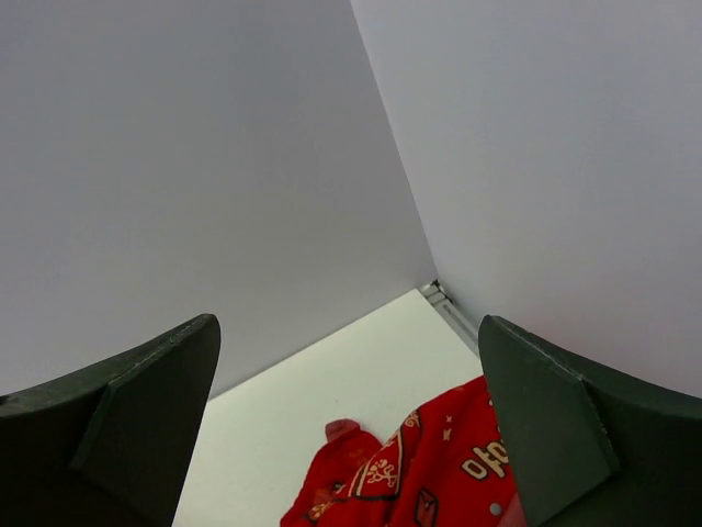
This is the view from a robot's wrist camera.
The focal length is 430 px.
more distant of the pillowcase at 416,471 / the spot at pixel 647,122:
The pillowcase at 416,471.
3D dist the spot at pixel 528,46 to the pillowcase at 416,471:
49.5 cm.
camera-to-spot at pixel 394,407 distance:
74.0 cm.
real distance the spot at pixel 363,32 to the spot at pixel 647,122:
48.9 cm.
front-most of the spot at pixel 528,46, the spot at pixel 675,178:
The spot at pixel 675,178.
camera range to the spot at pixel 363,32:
67.3 cm.
